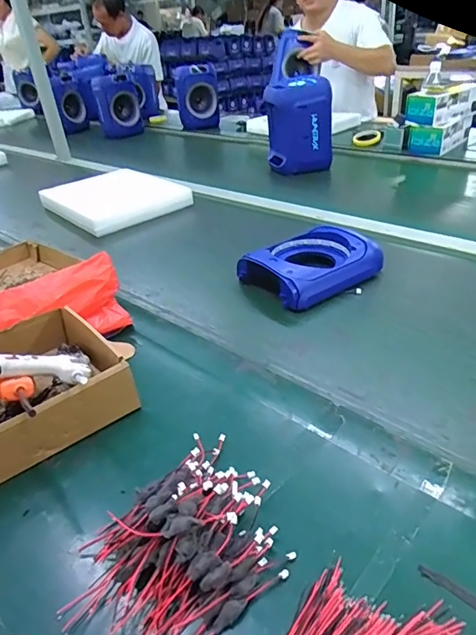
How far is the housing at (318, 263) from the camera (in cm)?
84.4
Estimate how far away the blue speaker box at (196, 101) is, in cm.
169.2
